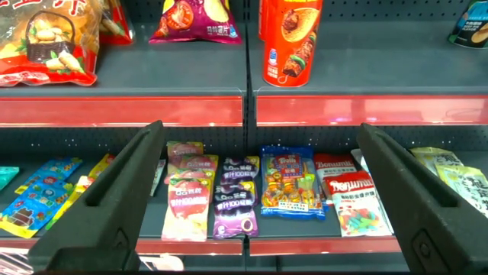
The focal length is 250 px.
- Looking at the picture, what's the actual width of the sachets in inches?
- 4.5 in.
